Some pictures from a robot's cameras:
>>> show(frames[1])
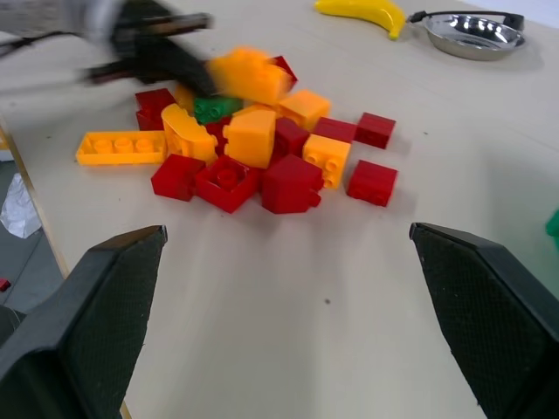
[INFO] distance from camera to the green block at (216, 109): 28.4 centimetres
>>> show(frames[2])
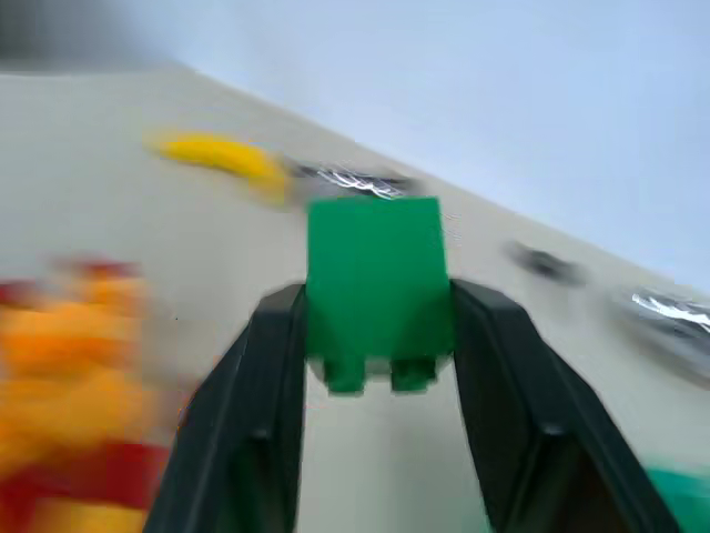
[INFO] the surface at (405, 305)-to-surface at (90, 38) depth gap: 78.8 centimetres
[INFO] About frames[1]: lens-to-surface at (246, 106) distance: 29.5 centimetres
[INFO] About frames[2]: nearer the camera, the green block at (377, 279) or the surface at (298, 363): The surface at (298, 363)
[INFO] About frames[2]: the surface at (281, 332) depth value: 7.1 centimetres
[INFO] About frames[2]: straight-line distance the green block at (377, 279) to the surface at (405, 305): 0.8 centimetres
